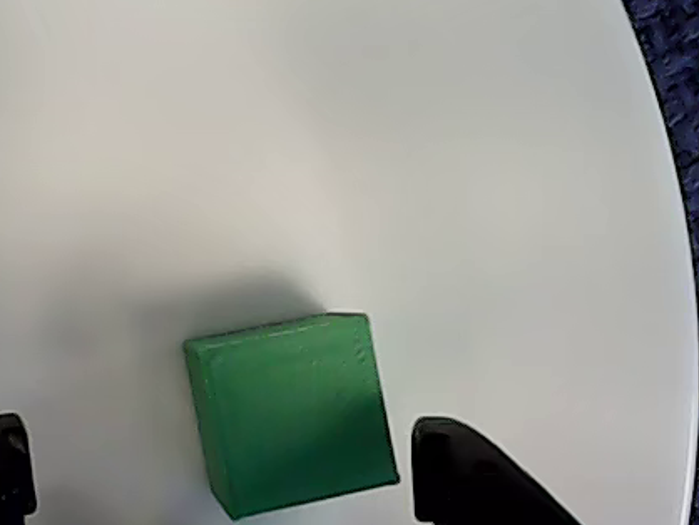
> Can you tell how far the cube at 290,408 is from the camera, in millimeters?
112
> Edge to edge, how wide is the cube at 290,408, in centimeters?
2.4
